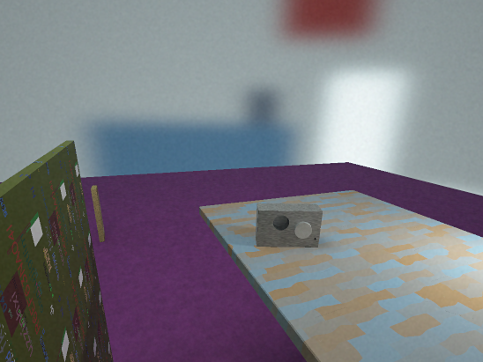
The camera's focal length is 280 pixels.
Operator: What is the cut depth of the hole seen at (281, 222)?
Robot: 25 millimeters.
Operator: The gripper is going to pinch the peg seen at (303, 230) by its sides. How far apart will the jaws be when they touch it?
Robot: 44 millimeters.
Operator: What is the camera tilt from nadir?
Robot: 76°.
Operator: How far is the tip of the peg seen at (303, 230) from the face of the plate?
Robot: 9 millimeters.
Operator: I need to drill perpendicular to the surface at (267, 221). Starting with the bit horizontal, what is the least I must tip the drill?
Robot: 0°.
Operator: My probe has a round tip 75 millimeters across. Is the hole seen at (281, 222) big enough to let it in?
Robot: No.
